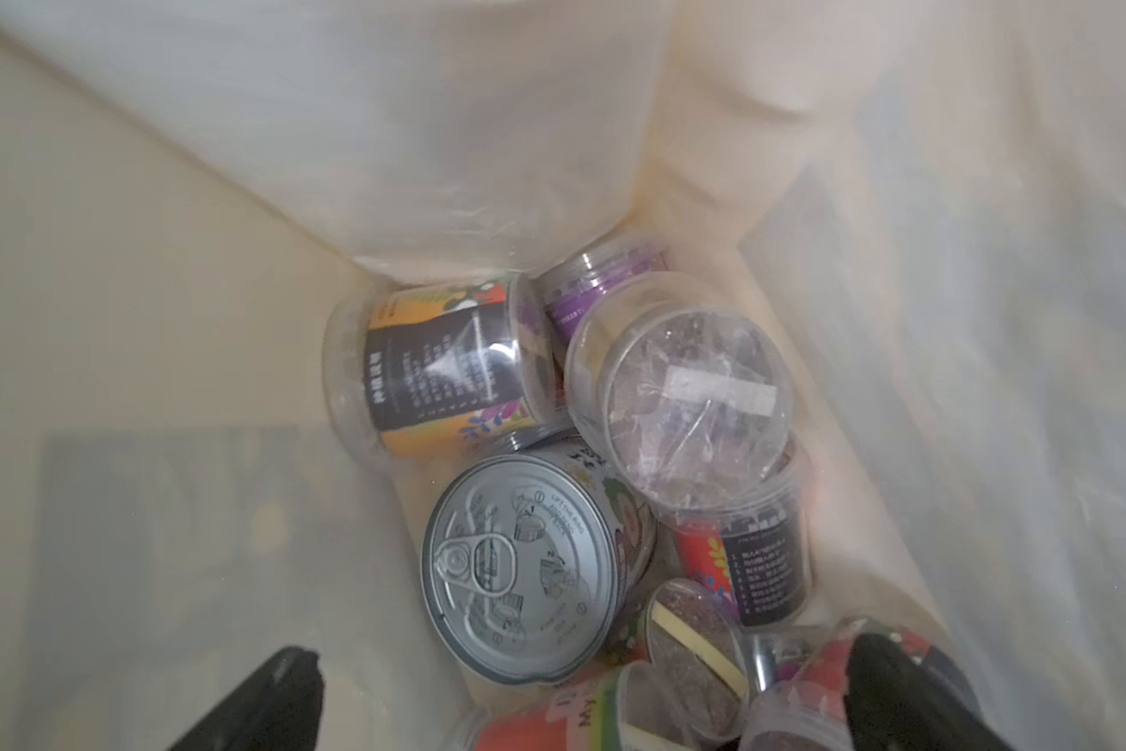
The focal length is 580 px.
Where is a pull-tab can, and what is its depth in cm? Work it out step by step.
Pixel: (520, 565)
Opposite edges: (446, 645), (610, 481)
Span in the image = √((610 − 446)² + (645 − 481)²) = 232 px
Real span ≈ 8.2 cm
Depth = focal length × real span ÷ span in the image = 580 × 8.2 ÷ 232 = 20.5 cm
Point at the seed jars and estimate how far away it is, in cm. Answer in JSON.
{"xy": [679, 384], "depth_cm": 19.5}
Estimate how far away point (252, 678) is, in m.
0.084
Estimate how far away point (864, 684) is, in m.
0.091
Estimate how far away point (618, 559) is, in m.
0.204
